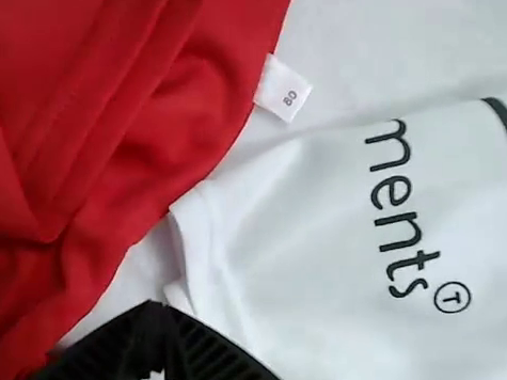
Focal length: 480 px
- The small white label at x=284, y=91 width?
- Roughly 1.6 centimeters
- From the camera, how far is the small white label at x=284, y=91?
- Roughly 15.5 centimeters
